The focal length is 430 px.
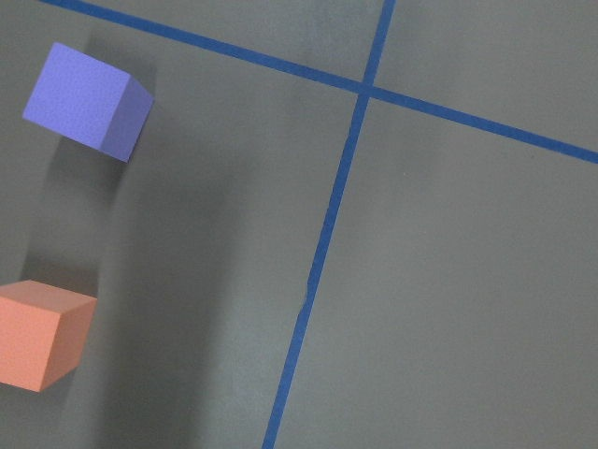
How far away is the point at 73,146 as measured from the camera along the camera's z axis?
37.3cm

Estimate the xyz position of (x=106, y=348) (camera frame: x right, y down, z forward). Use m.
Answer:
(-0.168, 0.109, 0.374)

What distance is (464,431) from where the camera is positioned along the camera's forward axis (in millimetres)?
390

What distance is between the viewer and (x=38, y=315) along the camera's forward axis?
0.31 metres

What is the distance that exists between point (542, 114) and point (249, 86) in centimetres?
26.9

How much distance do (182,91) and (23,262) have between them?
202 millimetres

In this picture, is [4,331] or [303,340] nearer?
[4,331]

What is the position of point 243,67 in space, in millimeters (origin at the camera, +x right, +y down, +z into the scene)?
(-49, -137, 382)

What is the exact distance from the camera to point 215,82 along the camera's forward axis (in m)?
0.38

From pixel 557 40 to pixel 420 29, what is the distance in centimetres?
12.9

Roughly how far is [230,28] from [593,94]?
339 mm

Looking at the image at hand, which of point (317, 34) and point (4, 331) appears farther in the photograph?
point (317, 34)

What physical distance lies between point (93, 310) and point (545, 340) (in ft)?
1.33

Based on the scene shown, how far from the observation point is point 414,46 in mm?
389

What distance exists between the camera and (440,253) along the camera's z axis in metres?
0.39

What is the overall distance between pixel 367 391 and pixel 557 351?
0.18 metres

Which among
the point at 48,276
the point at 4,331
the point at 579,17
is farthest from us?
the point at 579,17

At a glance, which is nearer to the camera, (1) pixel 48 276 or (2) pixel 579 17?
(1) pixel 48 276

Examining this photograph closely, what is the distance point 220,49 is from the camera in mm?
381

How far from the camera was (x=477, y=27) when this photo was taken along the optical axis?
39.2cm

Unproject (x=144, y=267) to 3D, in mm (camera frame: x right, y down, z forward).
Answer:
(-135, 38, 376)

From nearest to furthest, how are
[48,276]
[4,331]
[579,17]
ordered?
[4,331] < [48,276] < [579,17]

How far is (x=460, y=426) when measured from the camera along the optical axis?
0.39 meters
